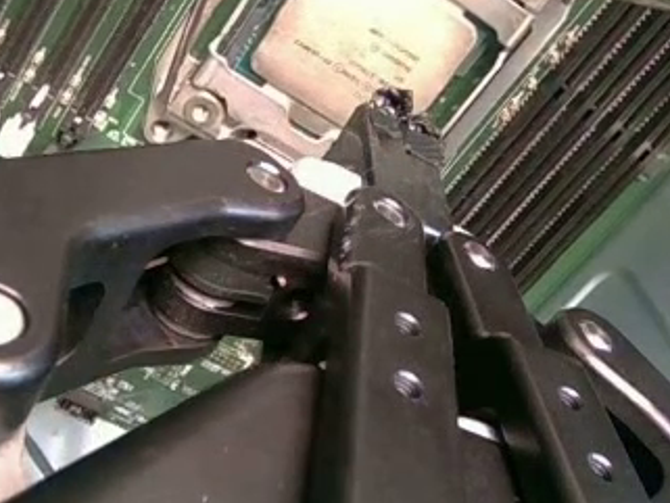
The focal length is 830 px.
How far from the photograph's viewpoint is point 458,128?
21.1 cm

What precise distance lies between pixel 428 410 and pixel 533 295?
0.534ft

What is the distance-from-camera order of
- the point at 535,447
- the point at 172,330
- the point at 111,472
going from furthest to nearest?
the point at 172,330 > the point at 535,447 > the point at 111,472

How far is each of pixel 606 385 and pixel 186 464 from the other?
6.4 centimetres

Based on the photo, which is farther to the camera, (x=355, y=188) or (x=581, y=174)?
(x=581, y=174)

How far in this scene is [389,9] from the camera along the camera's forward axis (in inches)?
7.34

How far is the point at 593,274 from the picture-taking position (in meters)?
0.231

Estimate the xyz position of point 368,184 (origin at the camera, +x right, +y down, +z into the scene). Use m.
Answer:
(0.006, -0.012, 0.142)

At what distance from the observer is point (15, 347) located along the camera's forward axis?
69mm

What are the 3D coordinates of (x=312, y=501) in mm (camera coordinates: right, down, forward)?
(-2, 21, 71)

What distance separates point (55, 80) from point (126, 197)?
115mm

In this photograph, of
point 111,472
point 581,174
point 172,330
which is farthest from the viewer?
point 581,174

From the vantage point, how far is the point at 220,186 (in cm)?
10.5

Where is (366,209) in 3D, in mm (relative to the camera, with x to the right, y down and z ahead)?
(5, -6, 122)

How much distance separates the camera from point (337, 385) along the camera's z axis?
0.083 m

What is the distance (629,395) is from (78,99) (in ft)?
0.473

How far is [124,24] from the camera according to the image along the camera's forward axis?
19.0 centimetres

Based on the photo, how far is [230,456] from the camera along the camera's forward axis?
0.244 ft

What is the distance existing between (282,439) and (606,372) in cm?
5.4

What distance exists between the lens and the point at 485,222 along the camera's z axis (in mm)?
224

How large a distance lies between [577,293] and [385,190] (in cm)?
12.2

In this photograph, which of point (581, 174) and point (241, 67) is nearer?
point (241, 67)
